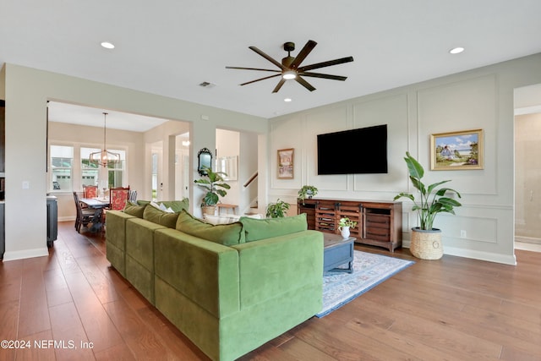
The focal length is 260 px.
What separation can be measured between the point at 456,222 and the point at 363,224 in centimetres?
142

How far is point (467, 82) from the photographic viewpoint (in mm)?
4148

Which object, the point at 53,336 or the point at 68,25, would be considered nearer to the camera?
the point at 53,336

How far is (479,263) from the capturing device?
383 cm

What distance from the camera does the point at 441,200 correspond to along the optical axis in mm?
4016

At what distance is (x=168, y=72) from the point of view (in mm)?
4184

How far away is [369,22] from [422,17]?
519mm

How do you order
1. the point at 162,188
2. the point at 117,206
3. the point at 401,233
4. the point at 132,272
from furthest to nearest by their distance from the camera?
the point at 162,188 → the point at 117,206 → the point at 401,233 → the point at 132,272

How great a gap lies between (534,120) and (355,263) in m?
4.81

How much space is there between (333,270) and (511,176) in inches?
115

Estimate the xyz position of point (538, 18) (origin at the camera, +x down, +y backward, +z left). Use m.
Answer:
(-1.70, -2.77, -2.81)

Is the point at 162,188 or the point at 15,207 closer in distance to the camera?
the point at 15,207

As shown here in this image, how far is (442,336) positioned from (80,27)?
15.1 feet

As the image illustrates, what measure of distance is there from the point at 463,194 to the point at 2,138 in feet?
24.1

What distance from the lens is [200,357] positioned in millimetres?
1763

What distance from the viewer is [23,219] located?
157 inches

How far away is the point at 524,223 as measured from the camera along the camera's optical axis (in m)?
5.27

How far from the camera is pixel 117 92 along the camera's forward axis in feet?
15.7

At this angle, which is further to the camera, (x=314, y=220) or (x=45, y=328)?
(x=314, y=220)

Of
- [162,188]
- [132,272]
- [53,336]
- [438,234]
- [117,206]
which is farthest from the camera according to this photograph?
[162,188]

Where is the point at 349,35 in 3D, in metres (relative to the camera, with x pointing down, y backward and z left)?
(-1.71, -3.11, -0.93)

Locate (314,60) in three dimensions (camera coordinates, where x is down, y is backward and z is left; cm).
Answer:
(-169, -373, -63)

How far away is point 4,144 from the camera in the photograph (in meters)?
4.12
